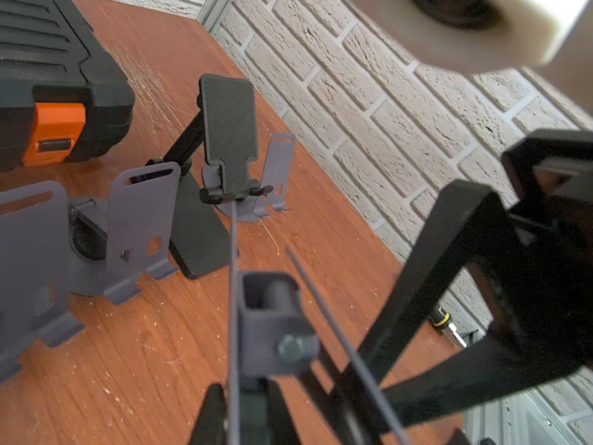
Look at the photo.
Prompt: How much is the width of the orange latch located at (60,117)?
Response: approximately 31 mm

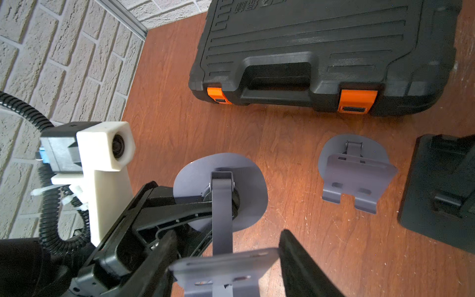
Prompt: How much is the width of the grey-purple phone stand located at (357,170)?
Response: approximately 93 mm

